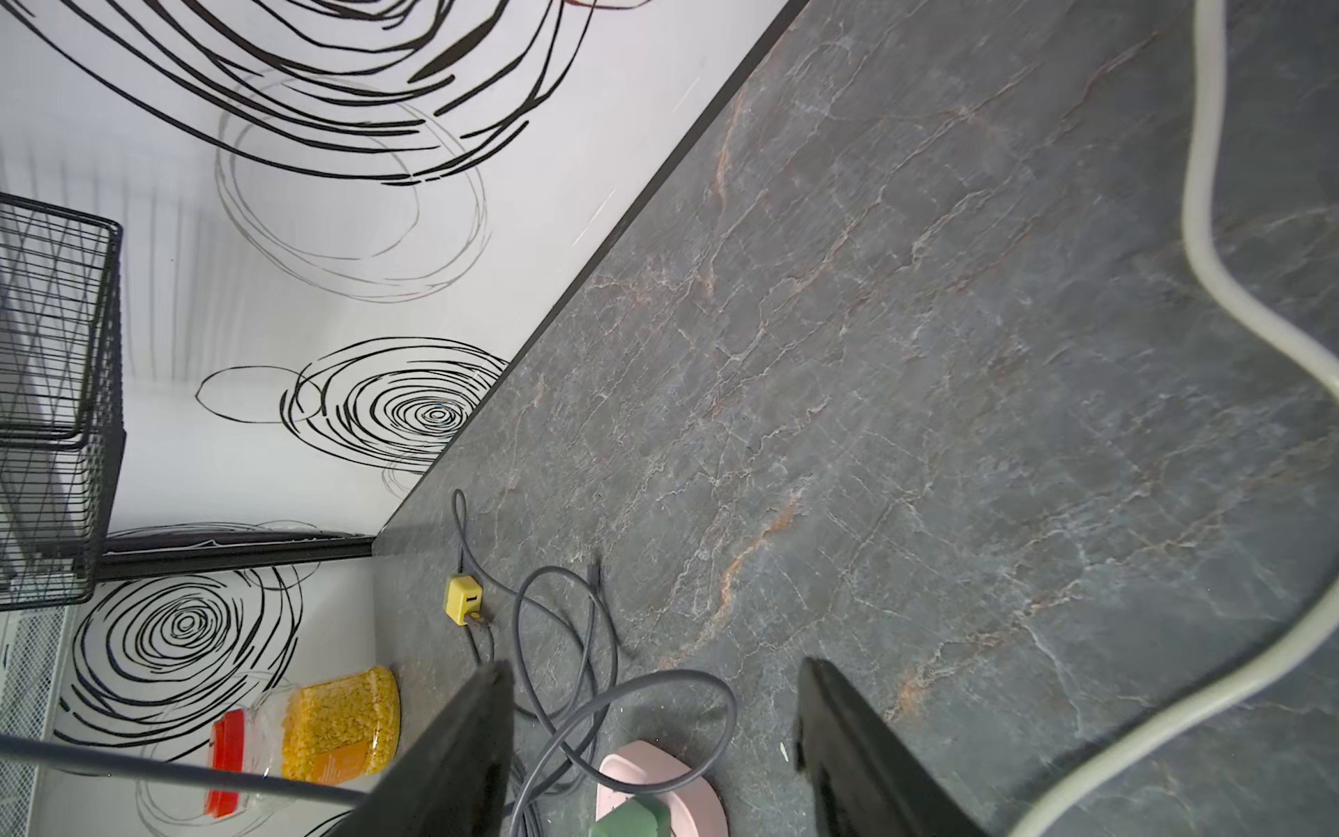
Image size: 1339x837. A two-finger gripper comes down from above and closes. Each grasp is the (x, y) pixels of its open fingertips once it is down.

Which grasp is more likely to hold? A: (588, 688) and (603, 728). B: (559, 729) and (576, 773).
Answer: A

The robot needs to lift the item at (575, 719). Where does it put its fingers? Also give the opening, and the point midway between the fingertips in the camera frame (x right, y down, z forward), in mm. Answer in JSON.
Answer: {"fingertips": [[582, 695], [595, 735]], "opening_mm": 30, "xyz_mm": [-56, 228, 385]}

